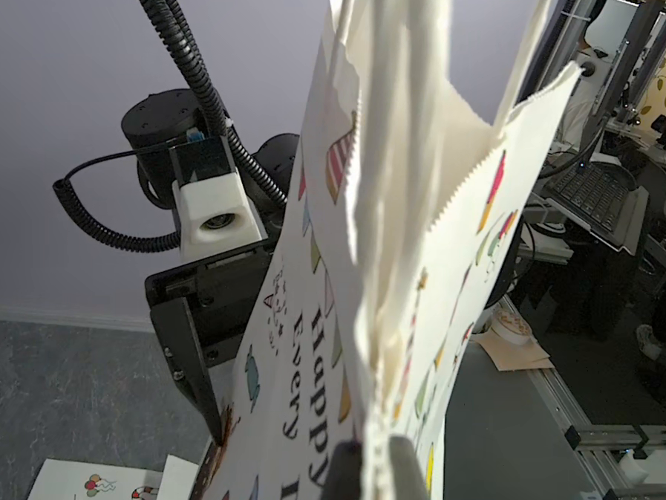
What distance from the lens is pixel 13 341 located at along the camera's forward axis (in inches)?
30.20

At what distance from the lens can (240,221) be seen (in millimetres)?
257

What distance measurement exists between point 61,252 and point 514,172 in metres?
0.78

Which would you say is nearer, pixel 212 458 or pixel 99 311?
pixel 212 458

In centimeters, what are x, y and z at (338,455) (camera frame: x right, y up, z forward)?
(0.1, -3.3, 9.3)

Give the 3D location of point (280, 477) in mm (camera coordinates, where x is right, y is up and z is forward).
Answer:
(-13, -52, 133)

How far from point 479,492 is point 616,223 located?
0.46 metres

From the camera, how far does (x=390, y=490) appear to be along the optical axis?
0.08m

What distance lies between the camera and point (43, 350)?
2.525ft

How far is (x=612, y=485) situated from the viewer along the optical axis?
0.88 metres

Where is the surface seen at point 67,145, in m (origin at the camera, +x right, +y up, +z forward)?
(-0.361, 0.136, 0.693)

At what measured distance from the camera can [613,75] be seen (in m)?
0.71

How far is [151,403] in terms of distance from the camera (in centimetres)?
75.3

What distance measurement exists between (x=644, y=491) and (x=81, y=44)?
1.08 meters

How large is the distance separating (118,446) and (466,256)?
683 millimetres

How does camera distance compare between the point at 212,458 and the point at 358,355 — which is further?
the point at 212,458

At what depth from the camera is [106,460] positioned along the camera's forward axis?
0.68 metres

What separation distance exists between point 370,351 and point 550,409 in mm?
1014

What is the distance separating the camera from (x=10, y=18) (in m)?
0.60

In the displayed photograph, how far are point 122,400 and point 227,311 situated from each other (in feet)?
1.82

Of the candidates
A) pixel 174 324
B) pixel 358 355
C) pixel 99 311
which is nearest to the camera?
pixel 358 355

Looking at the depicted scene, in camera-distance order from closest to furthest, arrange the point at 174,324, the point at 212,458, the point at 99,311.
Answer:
the point at 212,458
the point at 174,324
the point at 99,311
